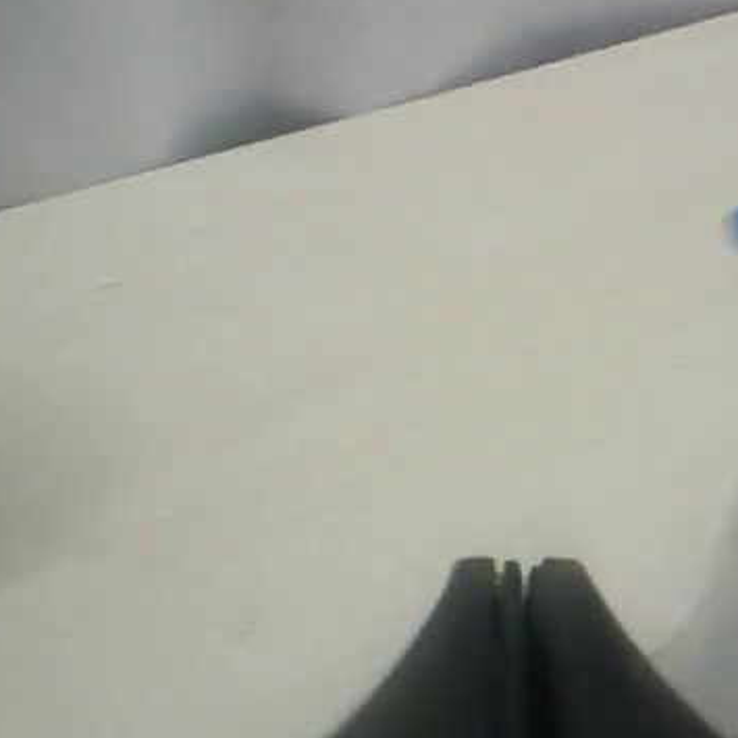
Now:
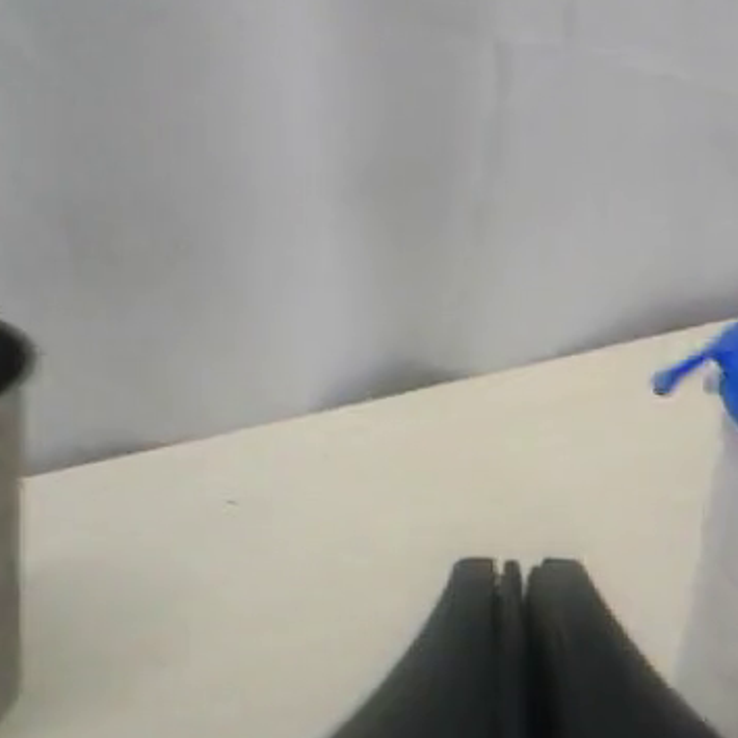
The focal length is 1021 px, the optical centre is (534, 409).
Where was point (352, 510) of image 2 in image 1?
[255, 299]
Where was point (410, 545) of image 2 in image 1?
[332, 341]
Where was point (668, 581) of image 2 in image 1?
[604, 369]
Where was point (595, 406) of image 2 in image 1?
[490, 162]
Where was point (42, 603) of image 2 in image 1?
out of view
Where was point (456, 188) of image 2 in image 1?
out of view
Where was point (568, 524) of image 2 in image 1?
[494, 309]
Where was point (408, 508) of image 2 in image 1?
[318, 294]
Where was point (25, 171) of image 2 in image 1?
out of view
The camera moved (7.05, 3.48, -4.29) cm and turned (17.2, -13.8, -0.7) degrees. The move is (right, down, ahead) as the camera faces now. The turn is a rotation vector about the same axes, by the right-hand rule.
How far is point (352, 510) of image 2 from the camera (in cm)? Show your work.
Match in image 1: (255, 299)
Lens distortion: small
Without the rotation = (255, 299) rotated by (-17.2, 13.8, 0.7) degrees = (507, 606)
Shift in x = 507 - 352 = 155 px
Pixels from centre = 507 - 534 = -27 px
Depth = (focal length × move right - pixels from centre × move ahead) / shift = (1021 × 7.05 - (-27) × (-4.29)) / 155 = (7198.05 - 115.83) / 155 = 7082.22 / 155 = 45.7 cm
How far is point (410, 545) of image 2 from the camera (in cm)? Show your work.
Match in image 1: (332, 341)
Lens distortion: small
Without the rotation = (332, 341) rotated by (-17.2, 13.8, 0.7) degrees = (579, 651)
Shift in x = 579 - 410 = 169 px
Pixels from centre = 579 - 534 = 45 px
Depth = (focal length × move right - pixels from centre × move ahead) / shift = (1021 × 7.05 - 45 × (-4.29)) / 169 = (7198.05 - (-193.05)) / 169 = 7391.1 / 169 = 43.7 cm
